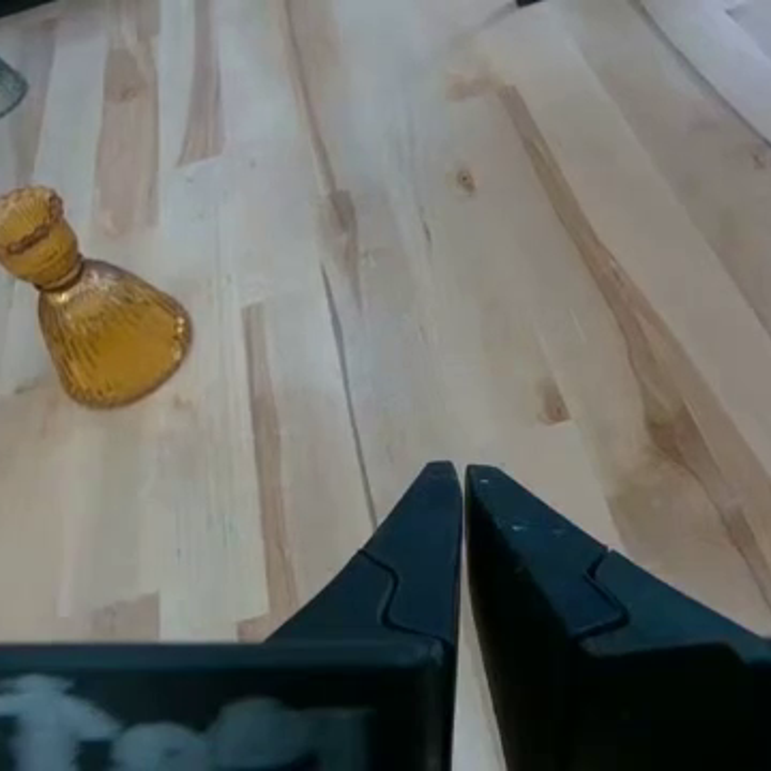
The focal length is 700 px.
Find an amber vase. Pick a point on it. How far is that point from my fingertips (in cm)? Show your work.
Where the fingertips would meet: pixel (474, 505), depth ≈ 10.9 cm
Amber vase: pixel (114, 324), depth ≈ 31.3 cm
Ahead = object depth − fingertip depth = 31.3 − 10.9 = 20.4 cm
Right of the fingertips ≈ -14.2 cm
Down from the fingertips ≈ -4.6 cm
Distance = √(ahead² + right² + down²) = √(20.4² + (-14.2)² + (-4.6)²) = 25.3 cm
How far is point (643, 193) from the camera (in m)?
0.34
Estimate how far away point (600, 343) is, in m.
0.30
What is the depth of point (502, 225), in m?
0.34
